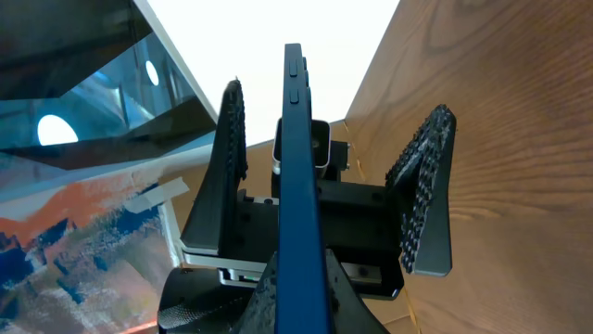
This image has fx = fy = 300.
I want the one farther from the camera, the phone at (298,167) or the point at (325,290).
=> phone at (298,167)
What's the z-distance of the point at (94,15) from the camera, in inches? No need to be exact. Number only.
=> 15
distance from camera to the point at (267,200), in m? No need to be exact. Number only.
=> 0.19
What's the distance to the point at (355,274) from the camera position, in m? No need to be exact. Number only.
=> 0.16
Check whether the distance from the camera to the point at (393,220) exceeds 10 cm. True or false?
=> True.
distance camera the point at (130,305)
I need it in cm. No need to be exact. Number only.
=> 81
